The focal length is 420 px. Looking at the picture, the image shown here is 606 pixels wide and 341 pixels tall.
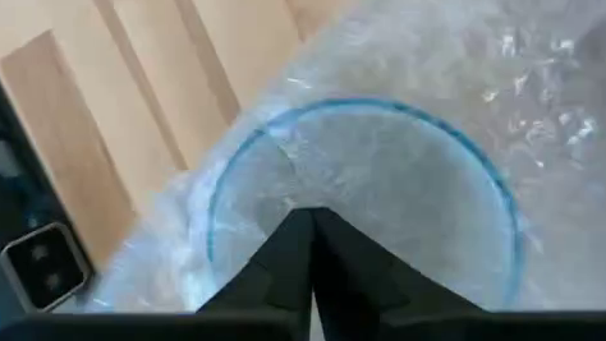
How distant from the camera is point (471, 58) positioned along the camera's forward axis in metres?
0.197

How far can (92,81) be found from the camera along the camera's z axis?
23.4 centimetres

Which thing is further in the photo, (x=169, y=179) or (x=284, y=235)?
(x=169, y=179)

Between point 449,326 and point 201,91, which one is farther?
point 201,91

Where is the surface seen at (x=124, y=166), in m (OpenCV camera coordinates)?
(-0.108, -0.002, 0.244)

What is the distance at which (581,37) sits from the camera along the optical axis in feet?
0.615

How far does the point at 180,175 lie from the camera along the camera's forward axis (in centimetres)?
23.8

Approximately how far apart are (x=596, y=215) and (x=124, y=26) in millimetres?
259

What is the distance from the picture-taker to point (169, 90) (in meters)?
0.227

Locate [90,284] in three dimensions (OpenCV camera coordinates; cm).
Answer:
(-13.8, 7.4, 26.1)

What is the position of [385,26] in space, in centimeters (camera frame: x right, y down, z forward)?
(3.9, -6.9, 20.0)

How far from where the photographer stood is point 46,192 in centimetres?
25.7

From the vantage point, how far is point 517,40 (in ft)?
0.630

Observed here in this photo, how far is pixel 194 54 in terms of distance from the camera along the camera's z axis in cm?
21.9

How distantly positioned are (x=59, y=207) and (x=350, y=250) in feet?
0.802

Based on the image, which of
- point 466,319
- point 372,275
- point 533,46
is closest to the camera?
point 466,319

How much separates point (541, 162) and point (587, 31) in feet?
0.199

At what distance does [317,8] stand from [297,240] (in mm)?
153

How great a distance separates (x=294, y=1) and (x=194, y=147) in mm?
95

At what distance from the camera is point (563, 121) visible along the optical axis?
0.197m

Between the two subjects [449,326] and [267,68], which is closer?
[449,326]

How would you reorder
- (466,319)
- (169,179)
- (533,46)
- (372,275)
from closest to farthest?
1. (466,319)
2. (372,275)
3. (533,46)
4. (169,179)

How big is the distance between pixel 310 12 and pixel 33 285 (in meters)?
0.210
